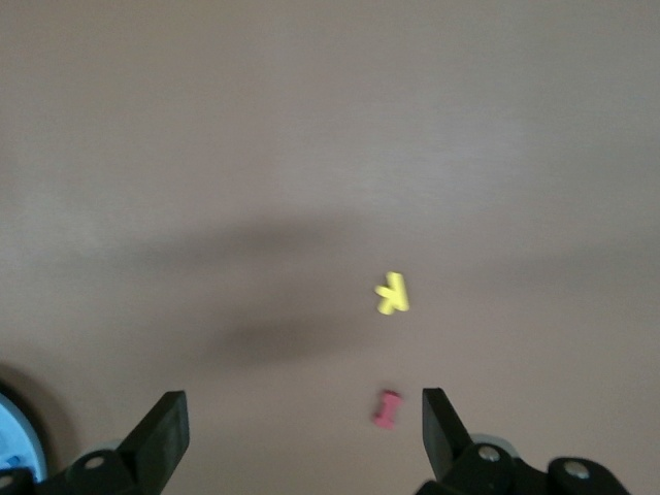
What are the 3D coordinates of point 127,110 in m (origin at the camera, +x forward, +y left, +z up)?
(0.327, 0.170, 0.114)

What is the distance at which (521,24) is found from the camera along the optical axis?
1.007 ft

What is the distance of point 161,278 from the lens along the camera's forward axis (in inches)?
13.57

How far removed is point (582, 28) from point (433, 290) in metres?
0.234

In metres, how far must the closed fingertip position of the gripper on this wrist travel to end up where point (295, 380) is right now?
0.197

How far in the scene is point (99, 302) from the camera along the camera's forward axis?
349 millimetres

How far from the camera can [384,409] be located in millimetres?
350

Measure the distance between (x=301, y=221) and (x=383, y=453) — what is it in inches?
8.68

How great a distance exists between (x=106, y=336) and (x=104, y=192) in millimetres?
128

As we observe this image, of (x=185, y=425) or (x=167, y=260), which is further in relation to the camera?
(x=167, y=260)

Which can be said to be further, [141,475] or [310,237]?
[310,237]

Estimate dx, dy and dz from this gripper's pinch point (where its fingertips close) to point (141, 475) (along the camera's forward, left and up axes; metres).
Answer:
(-0.051, 0.044, -0.005)

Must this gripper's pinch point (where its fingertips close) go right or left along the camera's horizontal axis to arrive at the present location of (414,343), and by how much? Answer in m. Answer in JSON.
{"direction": "right", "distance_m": 0.081}

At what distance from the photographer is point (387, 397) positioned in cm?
34.8

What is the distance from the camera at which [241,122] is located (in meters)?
0.325

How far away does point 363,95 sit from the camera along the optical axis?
31.9cm

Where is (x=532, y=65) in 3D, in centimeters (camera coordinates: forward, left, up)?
(31.1, -15.7, 14.4)

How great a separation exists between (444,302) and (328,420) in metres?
0.147

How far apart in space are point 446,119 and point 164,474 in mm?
298

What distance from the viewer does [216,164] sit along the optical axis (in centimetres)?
33.0

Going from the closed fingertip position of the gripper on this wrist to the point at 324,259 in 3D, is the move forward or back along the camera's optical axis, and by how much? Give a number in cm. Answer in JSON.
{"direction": "forward", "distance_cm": 17.3}

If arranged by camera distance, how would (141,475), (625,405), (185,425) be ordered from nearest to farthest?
(141,475) < (185,425) < (625,405)

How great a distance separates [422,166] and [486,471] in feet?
0.853

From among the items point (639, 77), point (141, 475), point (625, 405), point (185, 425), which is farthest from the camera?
point (625, 405)

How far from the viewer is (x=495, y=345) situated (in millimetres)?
341

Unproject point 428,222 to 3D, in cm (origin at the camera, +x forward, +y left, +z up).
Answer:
(33.0, -7.9, 2.2)
